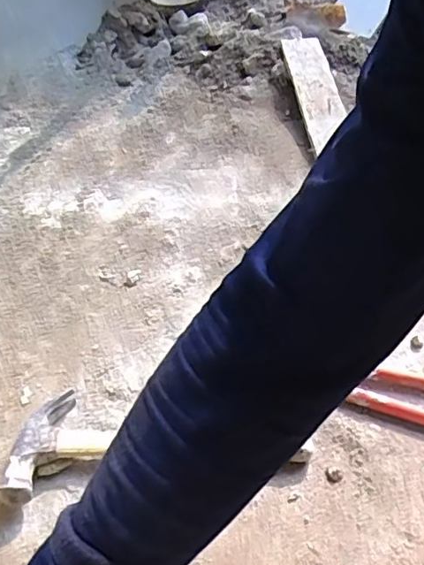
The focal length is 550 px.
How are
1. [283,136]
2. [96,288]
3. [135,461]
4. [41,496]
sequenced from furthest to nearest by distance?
[283,136] > [96,288] > [41,496] > [135,461]

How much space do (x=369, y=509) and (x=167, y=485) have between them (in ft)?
0.79

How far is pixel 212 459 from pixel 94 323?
13.33 inches

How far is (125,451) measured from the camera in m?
0.32

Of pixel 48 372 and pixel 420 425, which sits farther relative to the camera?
pixel 48 372

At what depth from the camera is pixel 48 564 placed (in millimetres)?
309

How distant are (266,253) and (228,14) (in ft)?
3.00

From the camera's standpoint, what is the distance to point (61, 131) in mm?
893

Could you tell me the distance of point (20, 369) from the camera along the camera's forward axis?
23.01 inches

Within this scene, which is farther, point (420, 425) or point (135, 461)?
point (420, 425)

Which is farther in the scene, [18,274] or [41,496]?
[18,274]

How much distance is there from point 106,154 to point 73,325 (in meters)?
0.33

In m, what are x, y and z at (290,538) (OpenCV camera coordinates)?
(0.064, 0.206, 0.458)

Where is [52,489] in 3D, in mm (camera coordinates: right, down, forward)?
(-136, 177, 495)

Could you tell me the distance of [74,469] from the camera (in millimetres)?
506

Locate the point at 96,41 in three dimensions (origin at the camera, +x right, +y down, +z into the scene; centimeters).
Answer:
(-22.2, -46.4, 104.5)

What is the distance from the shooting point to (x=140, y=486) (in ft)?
1.01

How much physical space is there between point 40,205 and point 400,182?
24.12 inches

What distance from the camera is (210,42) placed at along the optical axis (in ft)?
3.26

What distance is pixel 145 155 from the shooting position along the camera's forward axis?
84.5 centimetres

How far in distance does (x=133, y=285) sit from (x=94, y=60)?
56.3 cm

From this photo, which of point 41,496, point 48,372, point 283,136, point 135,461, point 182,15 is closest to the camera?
point 135,461

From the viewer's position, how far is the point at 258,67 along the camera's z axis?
0.94m
